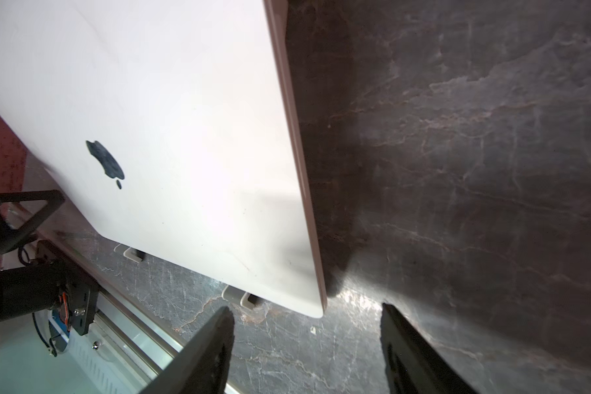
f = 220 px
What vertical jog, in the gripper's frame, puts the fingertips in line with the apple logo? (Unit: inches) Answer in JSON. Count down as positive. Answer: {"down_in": -1.0}
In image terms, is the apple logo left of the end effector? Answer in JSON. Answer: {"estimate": true}
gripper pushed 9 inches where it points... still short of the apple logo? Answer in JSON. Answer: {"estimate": false}
